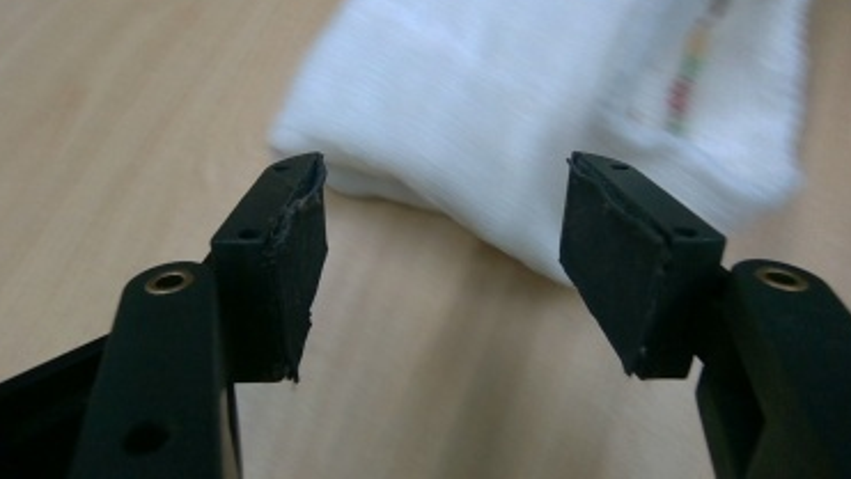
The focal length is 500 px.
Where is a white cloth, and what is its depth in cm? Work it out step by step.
Position in the image: (414, 118)
Endpoints: (287, 105), (801, 105)
Span in pixels = 801 - 287 = 514 px
Actual span: about 16.6 cm
Depth = focal length * actual span / span in pixels = 500 * 16.6 / 514 = 16.1 cm
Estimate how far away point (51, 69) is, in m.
0.207
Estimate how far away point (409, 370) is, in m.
0.138
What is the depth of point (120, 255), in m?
0.165
